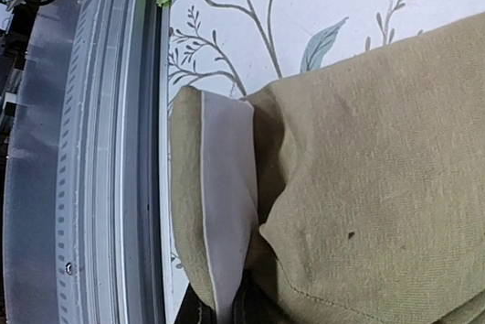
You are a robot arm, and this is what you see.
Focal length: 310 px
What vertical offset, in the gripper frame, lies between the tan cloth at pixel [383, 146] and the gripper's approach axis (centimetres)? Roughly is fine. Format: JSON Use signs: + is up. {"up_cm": 5}
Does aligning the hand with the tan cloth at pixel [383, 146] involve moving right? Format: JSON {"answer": true}
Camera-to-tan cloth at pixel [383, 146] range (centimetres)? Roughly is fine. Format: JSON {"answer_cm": 7}
